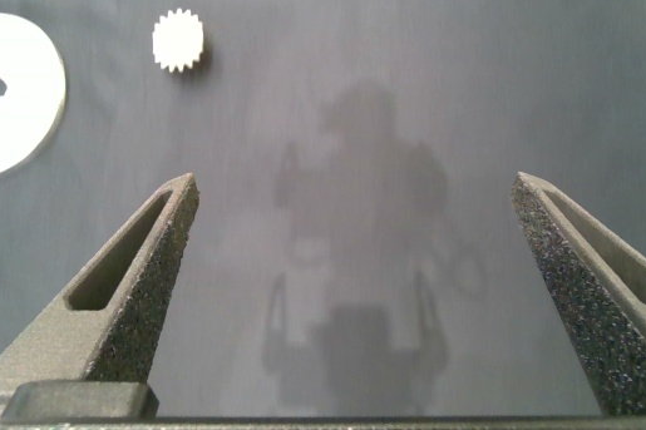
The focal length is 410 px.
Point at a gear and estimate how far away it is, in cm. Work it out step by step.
Pixel: (178, 28)
Edges: (178, 9), (178, 70)
Span in the image = 70 − 9 = 61 px
Real span ≈ 5.0 cm
Distance from the camera = focal length × real span / span in the image = 410 × 5.0 / 61 = 33.6 cm
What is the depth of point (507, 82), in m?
0.332
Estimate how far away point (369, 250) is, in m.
0.310
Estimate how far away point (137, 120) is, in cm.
33.9
